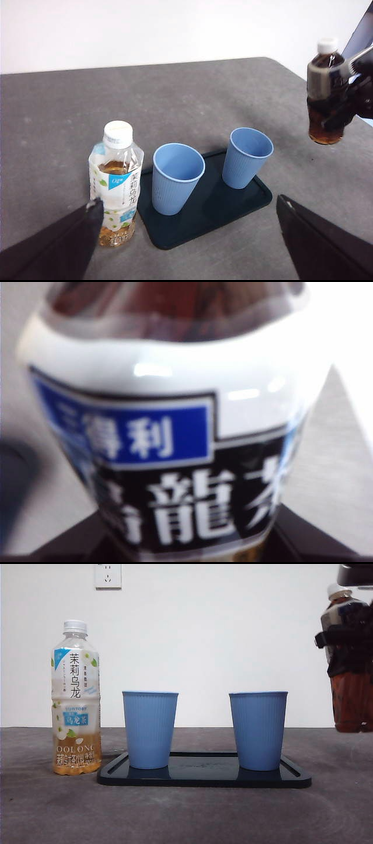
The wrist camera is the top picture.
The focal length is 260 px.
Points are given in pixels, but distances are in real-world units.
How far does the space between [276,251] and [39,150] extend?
473mm

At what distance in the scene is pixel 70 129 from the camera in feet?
1.880

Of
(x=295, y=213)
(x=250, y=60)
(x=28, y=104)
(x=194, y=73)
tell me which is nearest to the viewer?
(x=295, y=213)

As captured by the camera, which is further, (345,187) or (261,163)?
(345,187)

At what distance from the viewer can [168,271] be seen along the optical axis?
39.5 centimetres

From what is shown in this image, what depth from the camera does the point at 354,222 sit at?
54.9 centimetres

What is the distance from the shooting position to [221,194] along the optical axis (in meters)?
0.523

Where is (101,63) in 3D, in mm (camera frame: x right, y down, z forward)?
(-263, -226, 786)

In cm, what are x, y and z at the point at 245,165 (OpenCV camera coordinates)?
(10.1, 4.7, 48.8)

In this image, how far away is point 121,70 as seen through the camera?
806 mm

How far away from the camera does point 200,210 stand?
1.586 feet

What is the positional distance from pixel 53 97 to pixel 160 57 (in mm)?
380

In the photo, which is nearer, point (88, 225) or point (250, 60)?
point (88, 225)

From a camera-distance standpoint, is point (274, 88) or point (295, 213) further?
point (274, 88)

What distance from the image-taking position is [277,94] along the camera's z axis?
90.8cm

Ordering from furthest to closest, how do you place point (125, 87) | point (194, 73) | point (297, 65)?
point (297, 65) → point (194, 73) → point (125, 87)

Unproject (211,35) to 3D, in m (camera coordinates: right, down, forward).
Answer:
(0.072, -0.369, 0.933)

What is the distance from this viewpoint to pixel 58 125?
1.886ft

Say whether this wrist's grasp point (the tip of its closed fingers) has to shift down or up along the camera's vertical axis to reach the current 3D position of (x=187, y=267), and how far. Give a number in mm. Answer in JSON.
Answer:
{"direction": "down", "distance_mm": 165}

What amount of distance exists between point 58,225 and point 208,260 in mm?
371

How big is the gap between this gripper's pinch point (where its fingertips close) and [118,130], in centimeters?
18.8

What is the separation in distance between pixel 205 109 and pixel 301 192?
1.080 feet

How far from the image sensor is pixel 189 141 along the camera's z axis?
63.0 cm

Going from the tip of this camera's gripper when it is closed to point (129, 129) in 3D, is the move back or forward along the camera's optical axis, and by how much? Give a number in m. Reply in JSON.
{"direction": "forward", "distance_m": 0.174}

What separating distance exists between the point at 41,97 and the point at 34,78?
0.289 ft

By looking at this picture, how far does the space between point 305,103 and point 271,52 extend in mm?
378

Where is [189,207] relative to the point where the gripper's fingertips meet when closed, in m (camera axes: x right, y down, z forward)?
(-0.003, 0.094, 0.359)
